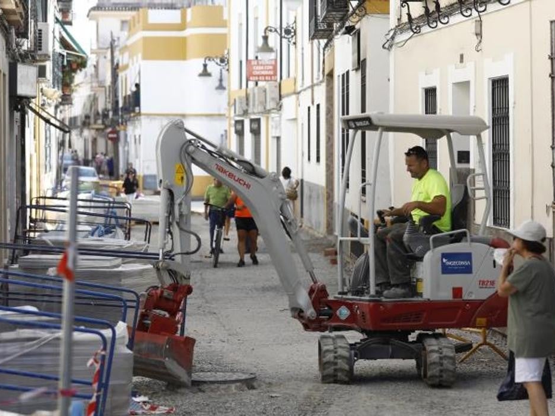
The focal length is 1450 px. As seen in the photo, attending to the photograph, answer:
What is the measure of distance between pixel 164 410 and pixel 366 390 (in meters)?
1.85

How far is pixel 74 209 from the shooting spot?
5.25 meters

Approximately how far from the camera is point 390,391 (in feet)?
37.2

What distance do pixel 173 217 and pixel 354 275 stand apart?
162cm

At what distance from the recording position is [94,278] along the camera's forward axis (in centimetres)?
1285

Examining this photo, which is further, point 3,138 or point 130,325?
point 3,138

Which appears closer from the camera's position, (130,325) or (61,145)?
(130,325)

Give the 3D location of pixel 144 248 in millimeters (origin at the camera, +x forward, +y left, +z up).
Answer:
(15399, 1403, -431)

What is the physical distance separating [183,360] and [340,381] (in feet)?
4.30

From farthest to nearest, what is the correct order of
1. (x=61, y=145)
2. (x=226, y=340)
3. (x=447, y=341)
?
(x=61, y=145) → (x=226, y=340) → (x=447, y=341)

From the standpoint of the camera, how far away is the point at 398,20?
801 inches

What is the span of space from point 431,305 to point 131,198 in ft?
92.2

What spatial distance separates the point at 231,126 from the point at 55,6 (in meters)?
17.4

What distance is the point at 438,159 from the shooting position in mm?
17800

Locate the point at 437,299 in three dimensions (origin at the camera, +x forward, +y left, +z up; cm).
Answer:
(1171, -129, -74)

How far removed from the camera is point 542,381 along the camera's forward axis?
354 inches

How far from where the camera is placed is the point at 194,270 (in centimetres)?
2359

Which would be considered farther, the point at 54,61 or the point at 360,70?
the point at 54,61

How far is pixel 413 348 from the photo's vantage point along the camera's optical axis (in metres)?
11.7

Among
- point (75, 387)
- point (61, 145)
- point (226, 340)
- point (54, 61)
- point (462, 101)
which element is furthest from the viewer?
point (61, 145)

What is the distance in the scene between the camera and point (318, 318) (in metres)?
12.0

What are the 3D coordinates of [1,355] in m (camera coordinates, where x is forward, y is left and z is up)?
(8.50, 1.61, -0.86)

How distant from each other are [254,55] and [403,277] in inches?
1291
